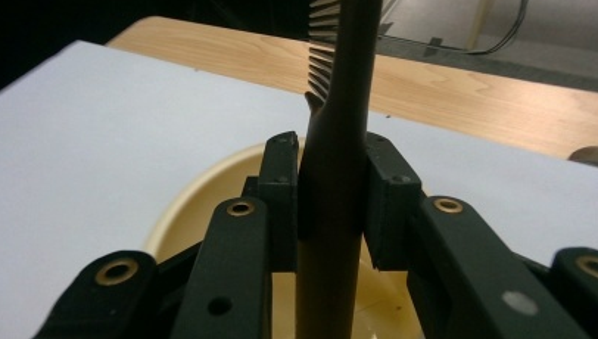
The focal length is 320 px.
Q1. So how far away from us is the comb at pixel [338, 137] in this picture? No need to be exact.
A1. 9 cm

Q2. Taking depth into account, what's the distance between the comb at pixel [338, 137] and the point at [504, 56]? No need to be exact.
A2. 153 cm

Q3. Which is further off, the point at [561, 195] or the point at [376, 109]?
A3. the point at [376, 109]

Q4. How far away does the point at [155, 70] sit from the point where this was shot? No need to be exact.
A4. 34 cm

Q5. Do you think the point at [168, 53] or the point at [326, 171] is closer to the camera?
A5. the point at [326, 171]

